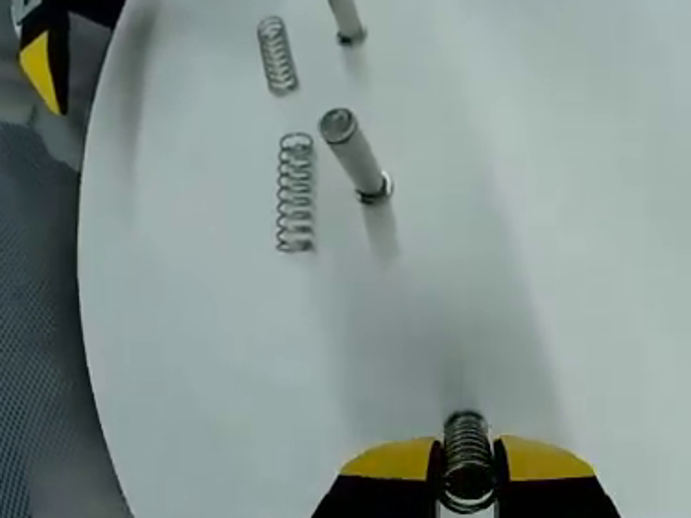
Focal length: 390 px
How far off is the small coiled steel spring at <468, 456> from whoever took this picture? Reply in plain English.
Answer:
Close to 10.5 cm.
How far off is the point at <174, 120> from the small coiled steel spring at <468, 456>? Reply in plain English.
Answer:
Roughly 22.5 cm in a straight line.
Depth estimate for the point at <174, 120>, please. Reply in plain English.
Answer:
Estimated at 20.8 cm.
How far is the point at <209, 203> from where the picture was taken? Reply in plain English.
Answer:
It's 18.8 cm away.
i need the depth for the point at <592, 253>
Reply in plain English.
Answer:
Its depth is about 13.6 cm.
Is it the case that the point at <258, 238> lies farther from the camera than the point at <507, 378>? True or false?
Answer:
true
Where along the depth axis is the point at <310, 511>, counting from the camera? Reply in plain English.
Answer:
It's about 14.7 cm away.
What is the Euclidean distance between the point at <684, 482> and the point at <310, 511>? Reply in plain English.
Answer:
Roughly 17.0 cm.
